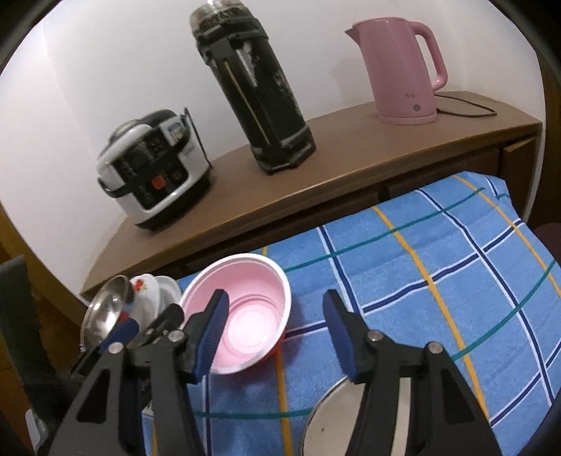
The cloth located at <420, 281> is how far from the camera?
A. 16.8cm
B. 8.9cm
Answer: A. 16.8cm
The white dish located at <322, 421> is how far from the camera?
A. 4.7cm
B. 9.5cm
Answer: B. 9.5cm
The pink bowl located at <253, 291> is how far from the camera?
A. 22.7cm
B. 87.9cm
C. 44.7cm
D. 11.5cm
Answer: A. 22.7cm
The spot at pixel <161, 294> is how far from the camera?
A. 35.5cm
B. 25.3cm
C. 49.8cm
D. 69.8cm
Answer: B. 25.3cm
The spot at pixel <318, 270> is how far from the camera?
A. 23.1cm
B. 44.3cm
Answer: A. 23.1cm
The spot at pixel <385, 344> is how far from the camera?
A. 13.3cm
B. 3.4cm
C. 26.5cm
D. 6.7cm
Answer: D. 6.7cm
